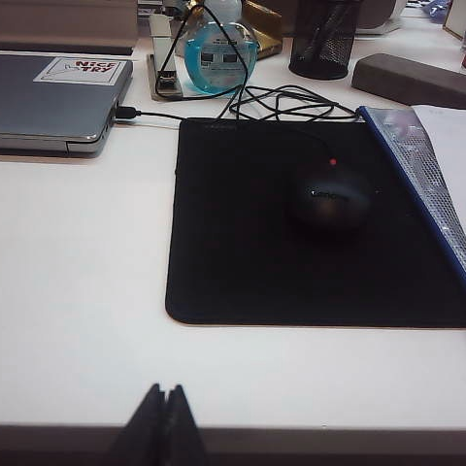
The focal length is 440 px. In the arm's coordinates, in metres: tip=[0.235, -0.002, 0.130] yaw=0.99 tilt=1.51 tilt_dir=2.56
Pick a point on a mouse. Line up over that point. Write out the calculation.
Mouse: at (332, 200)
Going straight down, the gripper lands: below the picture
Error right in the picture ≈ 0.097 m
Error up in the picture ≈ 0.217 m
Picture right, in the arm's axes = (cos(yaw), sin(yaw)) = (cos(0.99), sin(0.99)) = (0.549, 0.836)
Picture up, in the arm's axes = (-sin(yaw), cos(yaw)) = (-0.836, 0.549)
Move = error right · picture right + error up · picture up = 0.097 · (0.549, 0.836) + 0.217 · (-0.836, 0.549) = (-0.128, 0.200) m
Goal = tip + move = (0.235, -0.002) + (-0.128, 0.200) = (0.107, 0.198) m
Distance to move = √((-0.128)² + 0.200²) = 0.237 m
Lined up already (within 0.02 m)? 0.237 ≥ 0.02, so no
